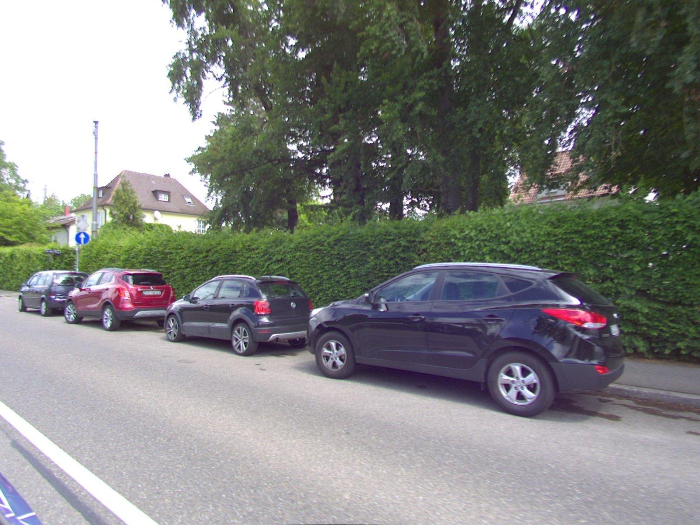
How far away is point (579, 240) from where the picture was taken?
769 cm

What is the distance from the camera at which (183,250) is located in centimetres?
1587

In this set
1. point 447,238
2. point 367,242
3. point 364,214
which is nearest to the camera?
point 447,238

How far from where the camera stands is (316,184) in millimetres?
20479

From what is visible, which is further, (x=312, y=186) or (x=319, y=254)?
(x=312, y=186)

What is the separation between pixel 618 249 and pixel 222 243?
447 inches

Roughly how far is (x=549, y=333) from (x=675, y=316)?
398 centimetres

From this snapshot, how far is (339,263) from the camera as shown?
445 inches

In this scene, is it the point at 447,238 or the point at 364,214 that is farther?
the point at 364,214

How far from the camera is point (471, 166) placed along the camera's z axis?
12.8 m

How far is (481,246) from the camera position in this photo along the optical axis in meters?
8.99

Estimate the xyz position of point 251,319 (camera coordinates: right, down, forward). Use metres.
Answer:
(-1.81, 1.00, 7.92)

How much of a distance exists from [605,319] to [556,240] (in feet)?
12.1

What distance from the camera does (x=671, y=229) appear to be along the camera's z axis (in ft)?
22.9

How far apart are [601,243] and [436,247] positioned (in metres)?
3.14

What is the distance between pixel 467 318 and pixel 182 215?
44.3 meters

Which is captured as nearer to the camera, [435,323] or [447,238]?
[435,323]

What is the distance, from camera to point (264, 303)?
26.5 ft

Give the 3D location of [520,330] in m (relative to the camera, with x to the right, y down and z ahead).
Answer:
(1.86, 0.72, 4.82)

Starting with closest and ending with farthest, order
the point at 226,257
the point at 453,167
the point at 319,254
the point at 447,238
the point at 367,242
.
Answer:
the point at 447,238
the point at 367,242
the point at 319,254
the point at 453,167
the point at 226,257

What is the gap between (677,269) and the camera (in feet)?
22.9

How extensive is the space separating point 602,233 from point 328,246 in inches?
248

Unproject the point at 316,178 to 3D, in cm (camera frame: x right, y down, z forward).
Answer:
(-163, -393, 2092)
